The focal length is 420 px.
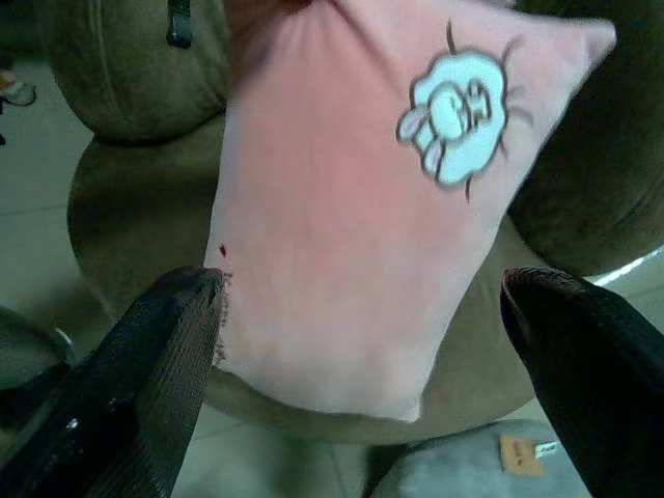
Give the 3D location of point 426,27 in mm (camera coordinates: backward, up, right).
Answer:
(-249, 128, 57)

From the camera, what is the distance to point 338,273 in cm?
31.6

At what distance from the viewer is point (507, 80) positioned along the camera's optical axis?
10.19 inches

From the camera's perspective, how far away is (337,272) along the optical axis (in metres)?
0.315

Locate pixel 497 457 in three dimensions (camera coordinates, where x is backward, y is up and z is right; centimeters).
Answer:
(-46.7, -23.6, 18.4)

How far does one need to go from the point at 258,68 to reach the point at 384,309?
0.642 ft

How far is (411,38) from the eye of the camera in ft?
0.822

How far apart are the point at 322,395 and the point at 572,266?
419 millimetres

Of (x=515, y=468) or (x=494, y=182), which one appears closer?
(x=494, y=182)

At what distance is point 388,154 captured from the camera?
0.279 m

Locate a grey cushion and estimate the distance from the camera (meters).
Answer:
(467,467), 0.458 meters

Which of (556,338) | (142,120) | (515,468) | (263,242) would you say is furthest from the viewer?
(142,120)

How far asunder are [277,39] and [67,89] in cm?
40.4

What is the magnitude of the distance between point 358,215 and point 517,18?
156mm

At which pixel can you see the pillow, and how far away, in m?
(353, 218), 0.298 m

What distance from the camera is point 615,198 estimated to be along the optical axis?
49.8 centimetres

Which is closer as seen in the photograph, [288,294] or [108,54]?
[288,294]

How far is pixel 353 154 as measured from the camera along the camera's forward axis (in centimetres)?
28.2

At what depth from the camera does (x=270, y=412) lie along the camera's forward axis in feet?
1.410
